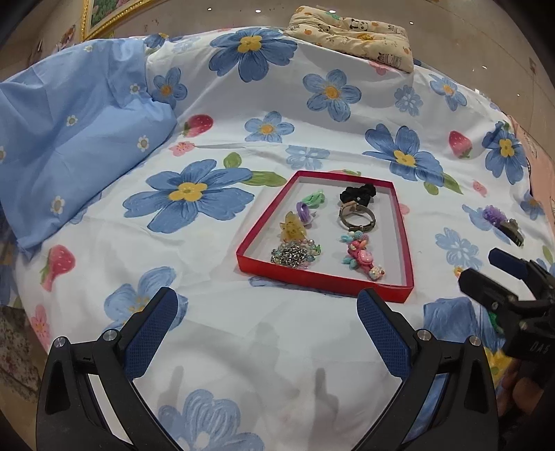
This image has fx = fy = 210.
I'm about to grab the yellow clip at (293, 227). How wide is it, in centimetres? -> 3.3 cm.
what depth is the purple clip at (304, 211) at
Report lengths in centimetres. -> 35.2 cm.
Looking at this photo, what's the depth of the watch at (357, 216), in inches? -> 13.7 in.
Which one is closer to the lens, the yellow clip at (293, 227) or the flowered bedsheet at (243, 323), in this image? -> The flowered bedsheet.
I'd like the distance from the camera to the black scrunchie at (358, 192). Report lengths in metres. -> 0.374 m.
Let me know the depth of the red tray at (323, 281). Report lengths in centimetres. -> 22.1 cm.
